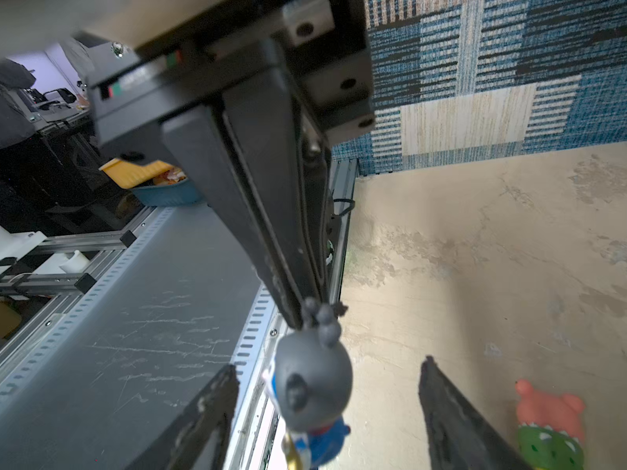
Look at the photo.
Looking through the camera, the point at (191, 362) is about 37.2 centimeters away.
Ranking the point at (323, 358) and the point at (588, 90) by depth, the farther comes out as the point at (588, 90).
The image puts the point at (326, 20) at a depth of 8.5 centimeters.
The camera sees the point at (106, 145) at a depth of 9.4 centimeters.
